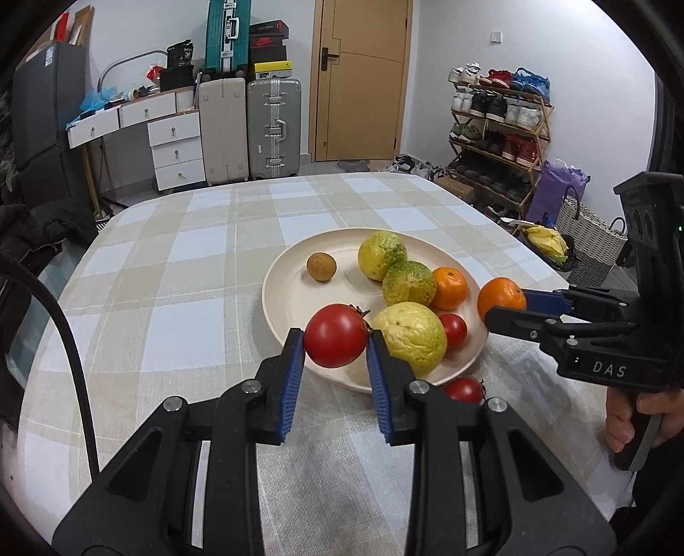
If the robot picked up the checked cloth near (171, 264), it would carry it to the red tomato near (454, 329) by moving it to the right in the frame.
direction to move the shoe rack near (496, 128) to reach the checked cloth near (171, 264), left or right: left
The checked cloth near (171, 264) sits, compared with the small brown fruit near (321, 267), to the left in the photo.
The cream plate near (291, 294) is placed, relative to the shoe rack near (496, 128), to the left in this shot.
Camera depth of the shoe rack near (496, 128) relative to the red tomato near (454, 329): farther.
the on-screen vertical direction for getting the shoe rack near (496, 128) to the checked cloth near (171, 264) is down
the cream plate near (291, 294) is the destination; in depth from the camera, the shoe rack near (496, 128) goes closer
